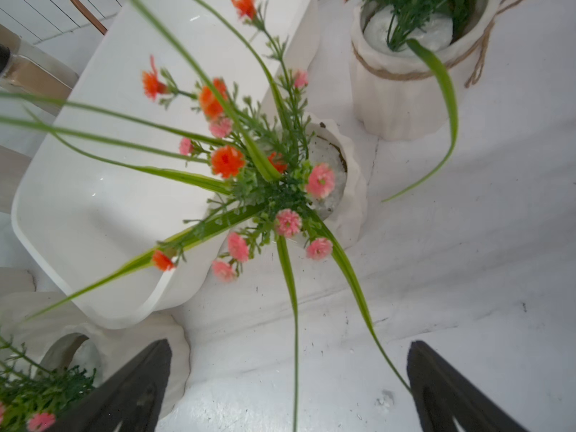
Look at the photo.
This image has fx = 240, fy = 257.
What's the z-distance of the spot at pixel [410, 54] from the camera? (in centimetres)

15.3 centimetres

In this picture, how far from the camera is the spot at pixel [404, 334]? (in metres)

0.179 metres

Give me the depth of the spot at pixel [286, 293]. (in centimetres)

21.4 centimetres

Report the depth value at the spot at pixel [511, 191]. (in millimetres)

180 millimetres

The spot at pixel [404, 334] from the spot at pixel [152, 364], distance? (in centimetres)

16.8 centimetres

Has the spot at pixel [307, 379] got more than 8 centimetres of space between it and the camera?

yes

